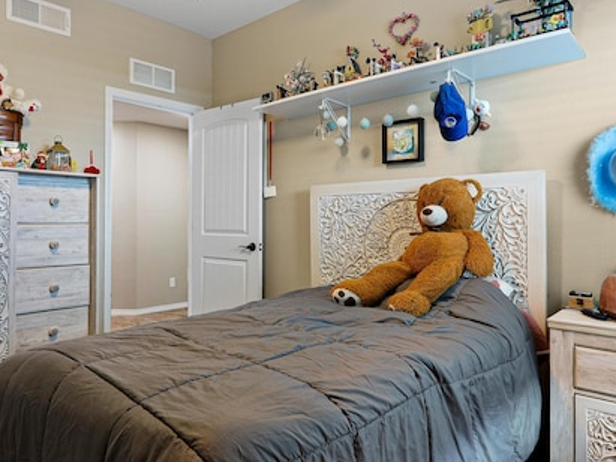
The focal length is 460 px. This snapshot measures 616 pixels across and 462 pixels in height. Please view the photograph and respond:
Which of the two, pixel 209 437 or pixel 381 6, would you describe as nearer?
pixel 209 437

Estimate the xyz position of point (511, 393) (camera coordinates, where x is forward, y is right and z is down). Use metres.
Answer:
(1.77, 0.75, 0.60)

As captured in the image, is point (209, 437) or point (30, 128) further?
point (30, 128)

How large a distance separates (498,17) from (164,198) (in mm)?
4421

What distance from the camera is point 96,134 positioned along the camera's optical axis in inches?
130

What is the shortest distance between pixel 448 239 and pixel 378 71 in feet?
3.72

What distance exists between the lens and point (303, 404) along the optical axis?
1.06 metres

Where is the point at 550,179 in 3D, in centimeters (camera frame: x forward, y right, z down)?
(238, 120, -26)

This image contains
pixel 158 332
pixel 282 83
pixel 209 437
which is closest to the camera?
pixel 209 437

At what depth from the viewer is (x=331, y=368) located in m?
1.30

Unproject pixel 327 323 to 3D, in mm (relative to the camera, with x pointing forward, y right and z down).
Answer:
(1875, 74, 373)

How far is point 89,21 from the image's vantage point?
323 centimetres

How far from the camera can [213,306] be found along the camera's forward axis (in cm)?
371

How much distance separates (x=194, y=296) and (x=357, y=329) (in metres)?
2.38

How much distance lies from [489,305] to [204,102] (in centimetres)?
302

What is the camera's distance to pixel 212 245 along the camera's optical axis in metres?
3.74

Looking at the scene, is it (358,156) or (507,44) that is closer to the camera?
(507,44)

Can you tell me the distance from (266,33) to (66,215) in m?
2.08

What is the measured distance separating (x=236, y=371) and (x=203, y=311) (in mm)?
2612

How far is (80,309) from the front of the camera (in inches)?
110

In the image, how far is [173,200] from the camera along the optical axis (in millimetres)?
5898

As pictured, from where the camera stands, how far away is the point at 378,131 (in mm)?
3022

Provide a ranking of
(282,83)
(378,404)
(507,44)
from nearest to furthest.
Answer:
(378,404)
(507,44)
(282,83)
